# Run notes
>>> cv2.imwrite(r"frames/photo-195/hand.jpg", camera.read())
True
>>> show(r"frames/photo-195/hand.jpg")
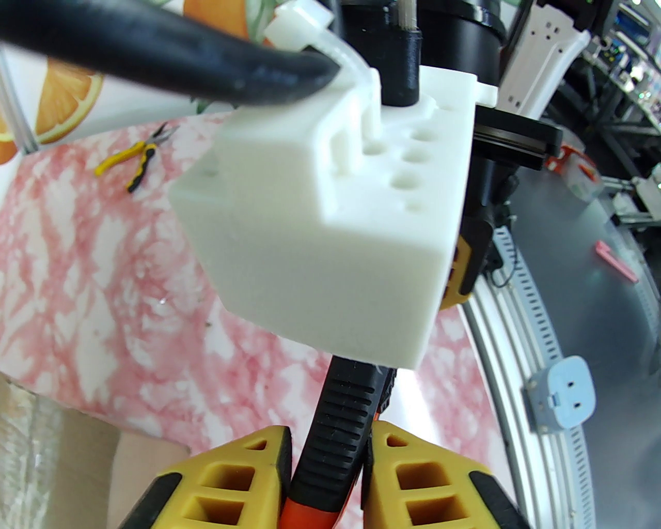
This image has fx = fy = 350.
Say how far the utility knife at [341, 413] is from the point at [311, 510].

0.024 metres.

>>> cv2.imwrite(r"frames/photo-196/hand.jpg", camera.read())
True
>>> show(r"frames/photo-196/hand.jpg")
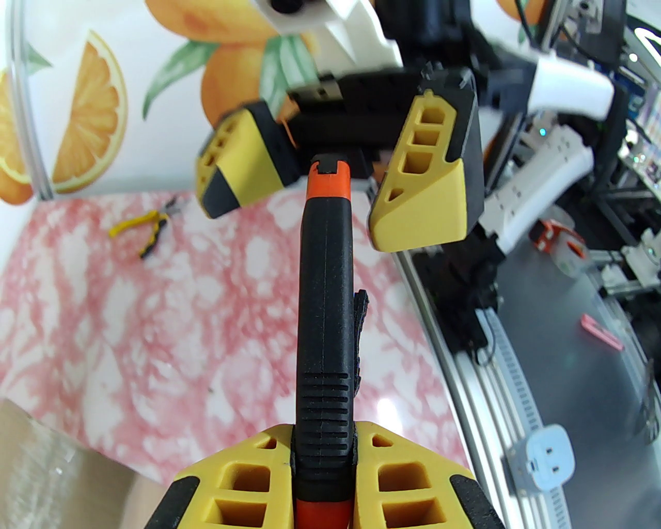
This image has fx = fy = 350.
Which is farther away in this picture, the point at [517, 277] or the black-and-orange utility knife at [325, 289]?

The point at [517, 277].

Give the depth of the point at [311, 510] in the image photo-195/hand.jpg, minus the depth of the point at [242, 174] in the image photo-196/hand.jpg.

-0.120 metres.

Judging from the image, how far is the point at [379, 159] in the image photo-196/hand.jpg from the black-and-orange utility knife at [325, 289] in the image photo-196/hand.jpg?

0.120 metres.

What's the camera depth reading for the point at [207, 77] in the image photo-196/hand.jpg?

0.500 metres.

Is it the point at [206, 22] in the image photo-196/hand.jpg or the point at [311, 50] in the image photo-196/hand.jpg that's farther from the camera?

The point at [311, 50] in the image photo-196/hand.jpg.

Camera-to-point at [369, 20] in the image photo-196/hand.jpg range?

0.138 metres.

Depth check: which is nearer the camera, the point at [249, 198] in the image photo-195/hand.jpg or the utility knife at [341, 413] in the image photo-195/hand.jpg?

The point at [249, 198] in the image photo-195/hand.jpg.

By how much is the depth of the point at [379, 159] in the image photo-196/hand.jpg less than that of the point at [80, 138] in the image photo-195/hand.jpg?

0.299 metres.

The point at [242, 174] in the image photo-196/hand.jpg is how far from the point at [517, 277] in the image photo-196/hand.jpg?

0.599 metres.

